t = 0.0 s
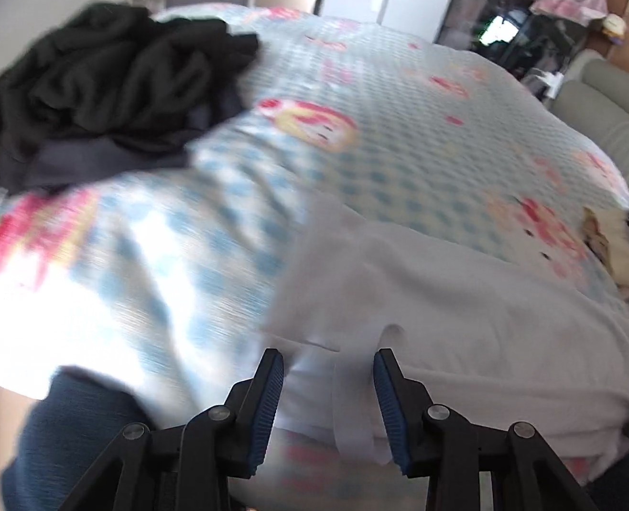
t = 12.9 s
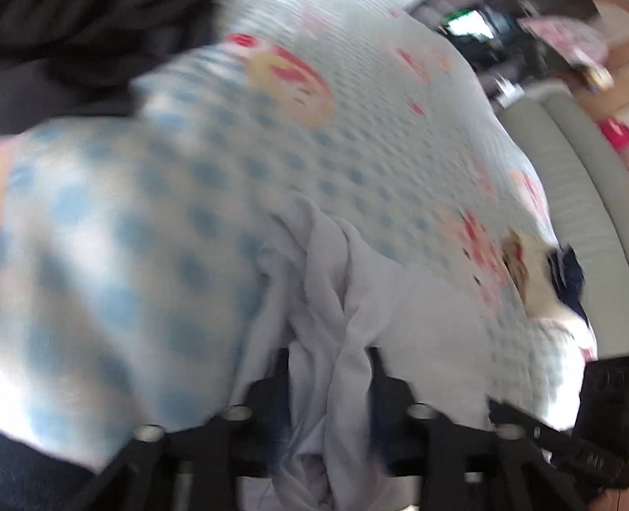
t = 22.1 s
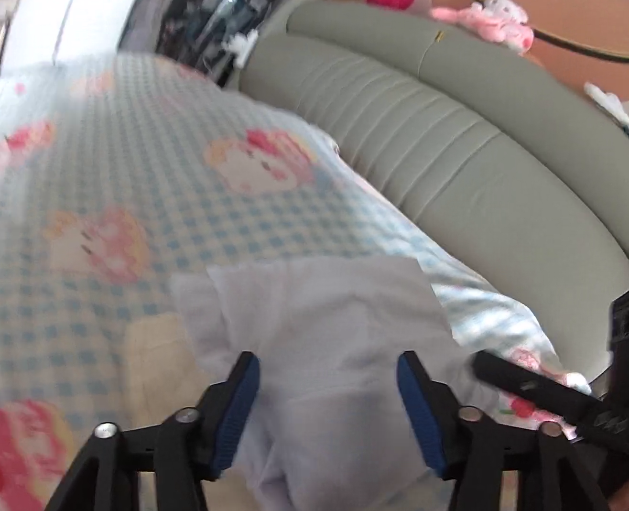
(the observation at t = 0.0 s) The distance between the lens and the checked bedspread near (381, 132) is 352 millimetres.
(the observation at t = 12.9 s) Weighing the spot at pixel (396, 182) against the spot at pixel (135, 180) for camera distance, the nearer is the spot at pixel (135, 180).
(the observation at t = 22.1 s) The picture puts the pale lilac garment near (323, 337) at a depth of 163 millimetres.
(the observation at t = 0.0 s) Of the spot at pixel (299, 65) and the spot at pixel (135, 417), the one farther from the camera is the spot at pixel (299, 65).
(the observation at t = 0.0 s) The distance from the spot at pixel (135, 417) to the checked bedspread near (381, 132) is 384 millimetres.
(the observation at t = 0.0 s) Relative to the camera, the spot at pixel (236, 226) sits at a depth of 184 millimetres.
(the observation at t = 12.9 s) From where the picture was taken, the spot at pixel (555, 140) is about 899 millimetres away.
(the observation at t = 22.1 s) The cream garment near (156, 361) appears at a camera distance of 192 millimetres.
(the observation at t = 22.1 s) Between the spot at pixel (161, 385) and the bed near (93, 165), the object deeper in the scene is the bed near (93, 165).
